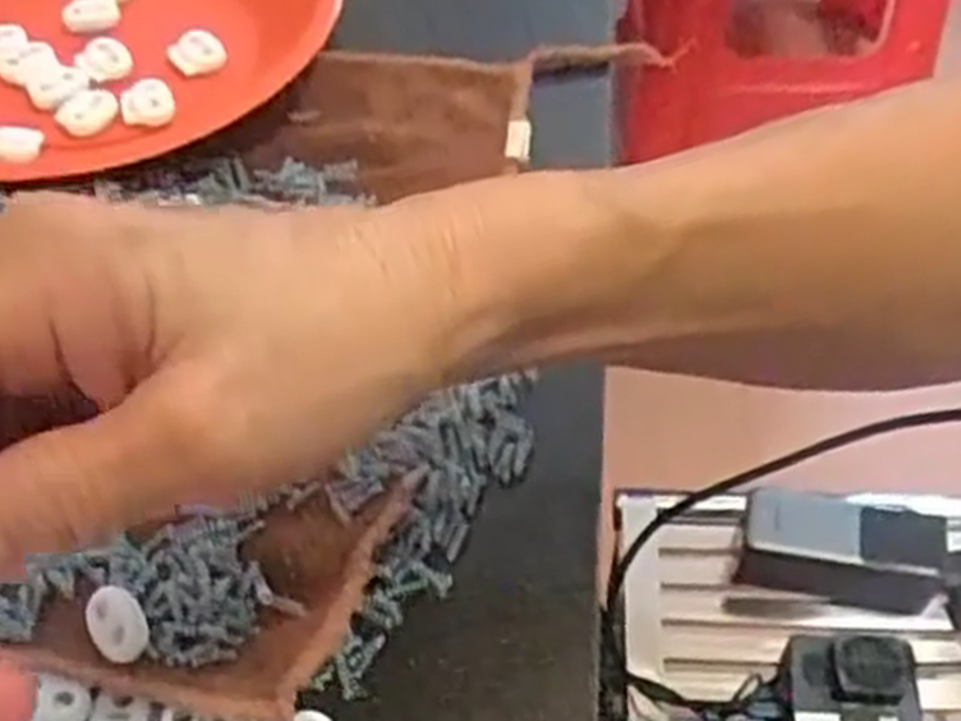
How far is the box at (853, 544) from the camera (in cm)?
77.8
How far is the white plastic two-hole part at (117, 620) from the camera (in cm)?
30.5
